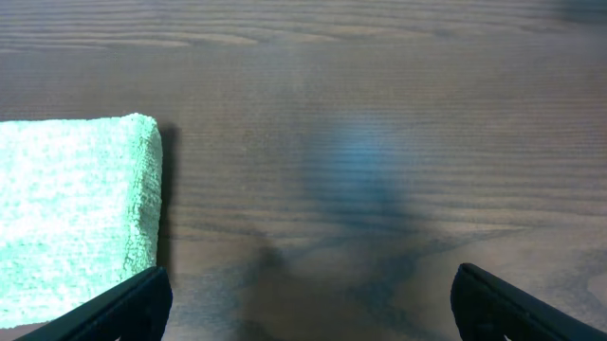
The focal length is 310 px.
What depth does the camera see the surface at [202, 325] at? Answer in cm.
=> 16.3 centimetres
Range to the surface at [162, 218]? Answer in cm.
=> 19.4 centimetres
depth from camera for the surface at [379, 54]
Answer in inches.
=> 10.4 inches
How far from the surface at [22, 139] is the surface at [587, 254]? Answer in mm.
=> 334 millimetres
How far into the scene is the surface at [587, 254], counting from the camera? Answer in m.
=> 0.178 metres
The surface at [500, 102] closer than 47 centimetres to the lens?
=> Yes
